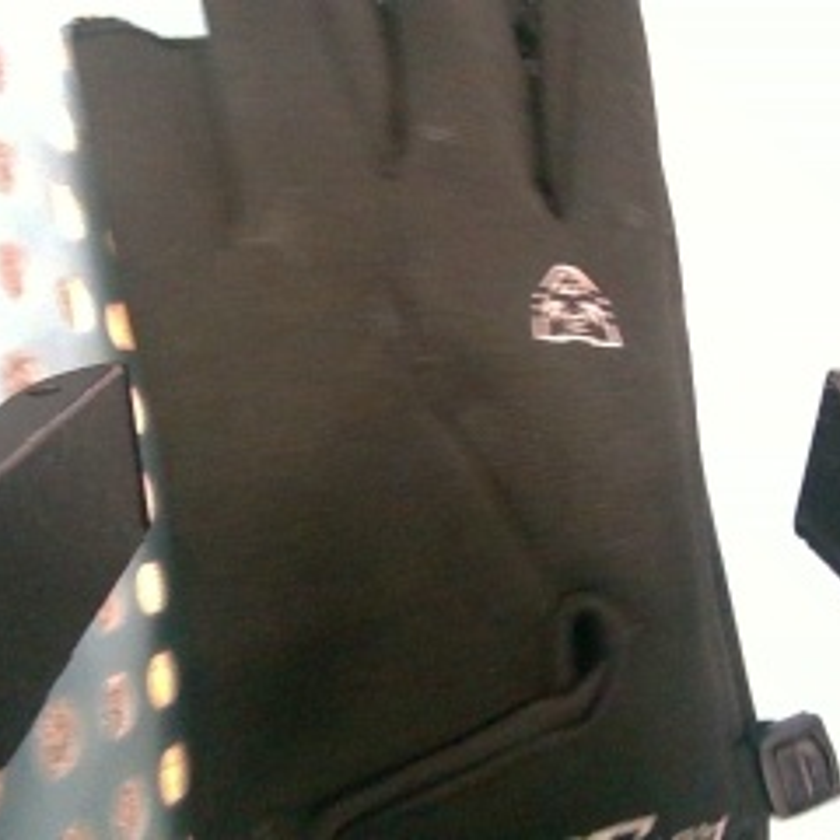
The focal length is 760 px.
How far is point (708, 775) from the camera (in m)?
0.112
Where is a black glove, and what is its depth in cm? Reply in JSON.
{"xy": [418, 435], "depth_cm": 11.0}
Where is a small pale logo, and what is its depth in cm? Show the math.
Pixel: (575, 306)
Edges: (534, 300), (610, 309)
Span in pixels = √((610 - 534)² + (309 - 300)²) = 77 px
Real span ≈ 1.2 cm
Distance = focal length × real span / span in pixels = 760 × 1.2 / 77 = 11.8 cm
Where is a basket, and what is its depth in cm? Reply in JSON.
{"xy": [15, 225], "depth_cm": 10.5}
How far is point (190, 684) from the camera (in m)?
0.112
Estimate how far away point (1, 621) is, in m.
0.064
